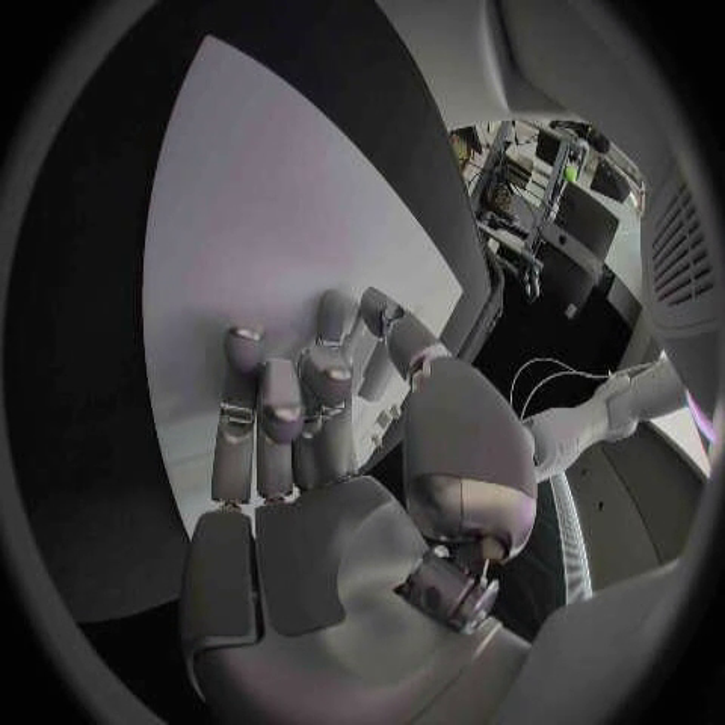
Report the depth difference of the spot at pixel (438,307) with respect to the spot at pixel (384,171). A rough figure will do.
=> 161 mm farther.
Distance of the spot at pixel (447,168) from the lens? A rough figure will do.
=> Somewhere near 135 mm.
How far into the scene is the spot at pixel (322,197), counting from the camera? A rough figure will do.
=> Its depth is about 86 mm.
